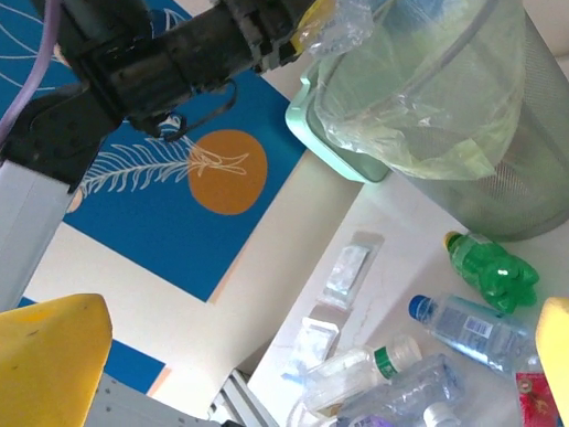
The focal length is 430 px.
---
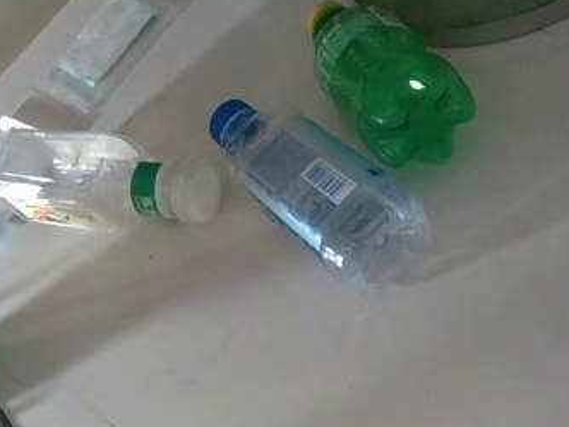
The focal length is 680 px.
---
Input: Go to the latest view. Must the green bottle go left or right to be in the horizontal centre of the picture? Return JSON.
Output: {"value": "left"}
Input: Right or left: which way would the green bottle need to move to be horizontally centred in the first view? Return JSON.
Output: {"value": "left"}
